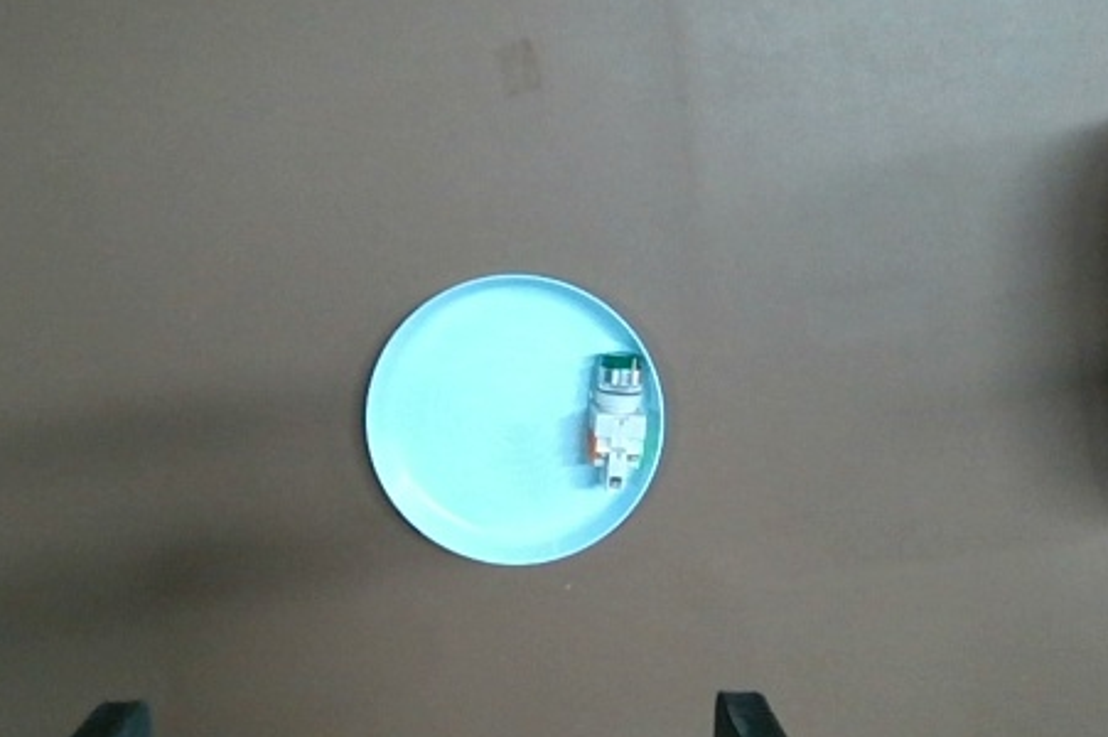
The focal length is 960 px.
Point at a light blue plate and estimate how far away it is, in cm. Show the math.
Location: (477, 404)
Edge pixels: (514, 276), (514, 563)
Size in pixels = 563 - 276 = 287 px
True size ≈ 18.2 cm
Distance from the camera = focal length × true size / size in pixels = 960 × 18.2 / 287 = 60.9 cm
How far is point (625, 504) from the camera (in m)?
0.598
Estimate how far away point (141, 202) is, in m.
0.588
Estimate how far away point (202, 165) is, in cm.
58.3
